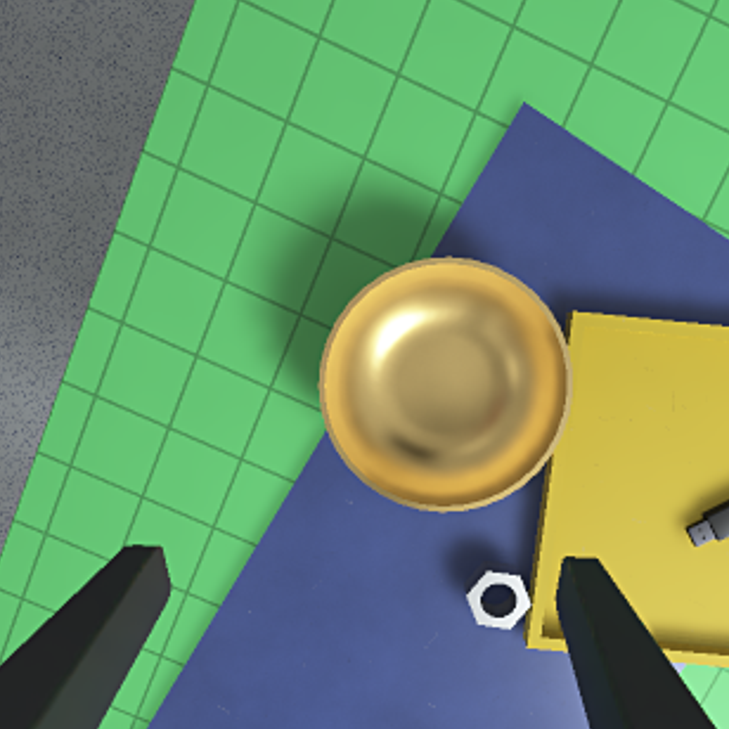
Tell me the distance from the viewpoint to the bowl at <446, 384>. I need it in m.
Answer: Approx. 0.308 meters
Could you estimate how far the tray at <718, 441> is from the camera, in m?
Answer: Approx. 0.294 meters
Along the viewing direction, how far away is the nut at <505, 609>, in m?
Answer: Approx. 0.301 meters
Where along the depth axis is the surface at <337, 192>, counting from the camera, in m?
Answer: Approx. 0.319 meters
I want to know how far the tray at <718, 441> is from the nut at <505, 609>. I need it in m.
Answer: Approx. 0.154 meters
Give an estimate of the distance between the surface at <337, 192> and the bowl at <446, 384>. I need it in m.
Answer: Approx. 0.120 meters
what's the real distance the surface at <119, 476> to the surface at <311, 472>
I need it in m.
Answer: Approx. 0.114 meters
